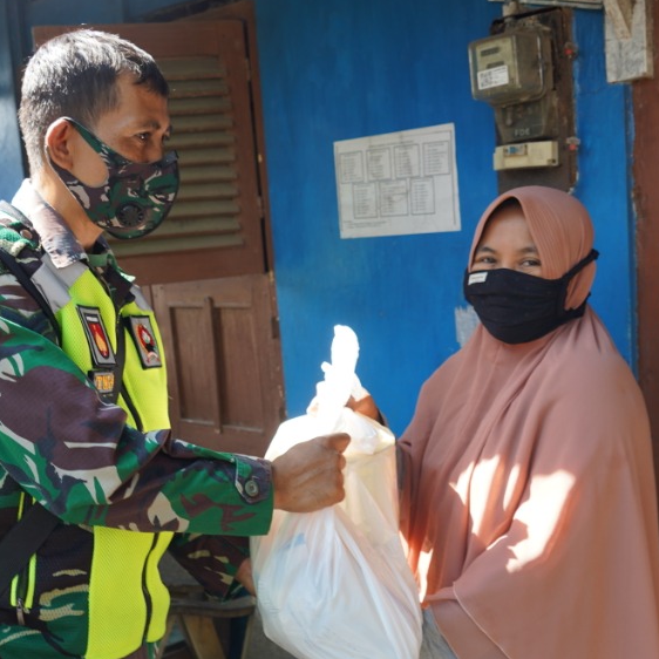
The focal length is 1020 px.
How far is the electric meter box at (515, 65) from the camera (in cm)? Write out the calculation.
Edge pixels: (469, 64), (552, 64)
Physical size ≈ 21.0 cm
Size in the image = 552 - 469 = 83 px
Distance from the camera = focal length · physical size / size in the image = 1020 · 21.0 / 83 = 258.1 cm
